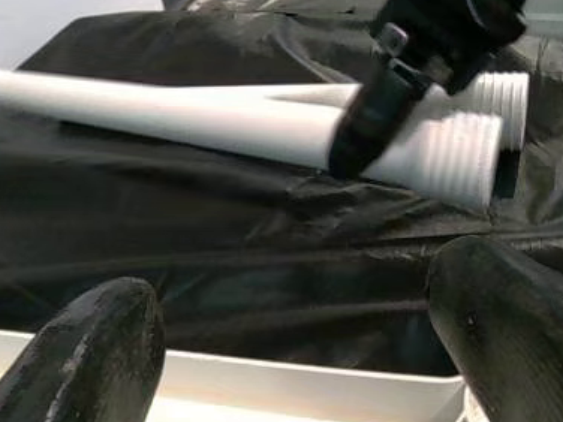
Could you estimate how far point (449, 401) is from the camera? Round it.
Approx. 9in
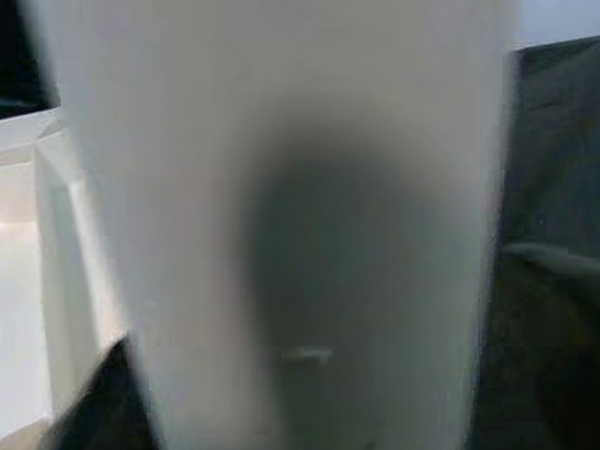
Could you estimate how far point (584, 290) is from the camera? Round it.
Approx. 3in
